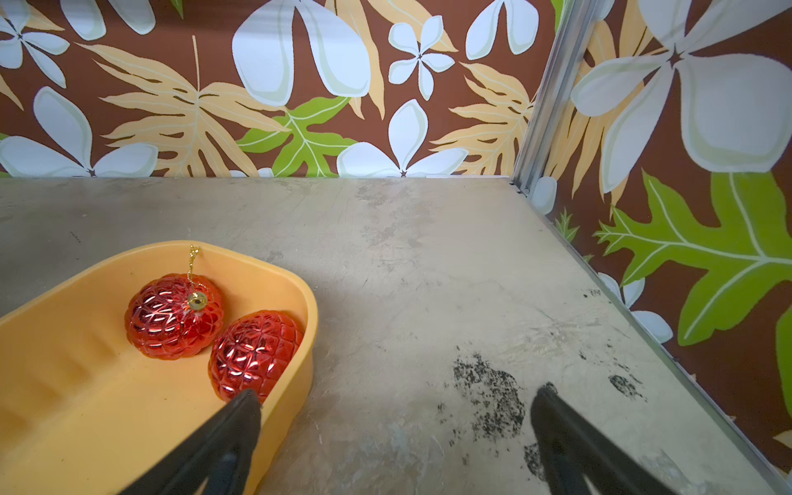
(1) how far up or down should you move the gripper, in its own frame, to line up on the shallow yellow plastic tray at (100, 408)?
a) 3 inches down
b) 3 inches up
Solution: a)
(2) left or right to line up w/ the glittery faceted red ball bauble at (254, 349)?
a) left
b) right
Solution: a)
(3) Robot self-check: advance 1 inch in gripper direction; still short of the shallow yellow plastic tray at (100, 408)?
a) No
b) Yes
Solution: b)
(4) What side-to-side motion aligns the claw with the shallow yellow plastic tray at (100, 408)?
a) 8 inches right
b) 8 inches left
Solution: b)
